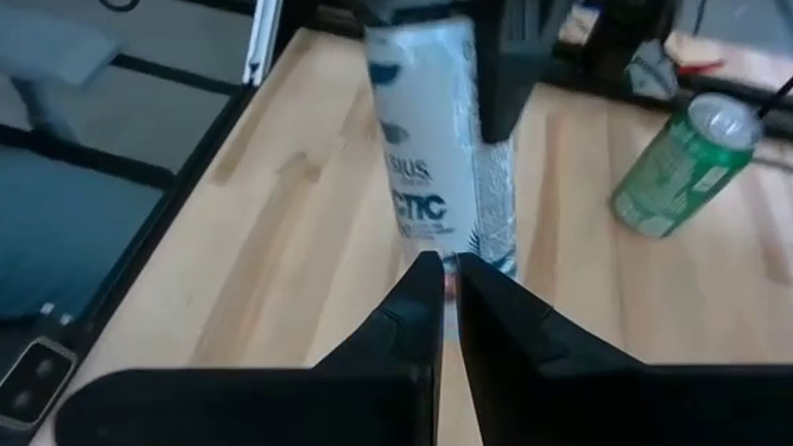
Assuming identical actual sizes, which would cover more pixels: the slim white-and-blue aluminium can seen at (450,172) or the green can seen at (698,152)?
Answer:
the slim white-and-blue aluminium can
Is the sign of range_to(the slim white-and-blue aluminium can seen at (450,172)) minus range_to(the green can seen at (698,152)) positive or negative?
Answer:
negative
To push the green can seen at (698,152) away from the slim white-and-blue aluminium can seen at (450,172), which side of the green can seen at (698,152) does my hand go on, right or left, from the camera's view?
Answer:
left
A point one quarter of the way from the slim white-and-blue aluminium can seen at (450,172) toward the green can seen at (698,152) lies on which side of the slim white-and-blue aluminium can seen at (450,172), right or left?
Answer:
right
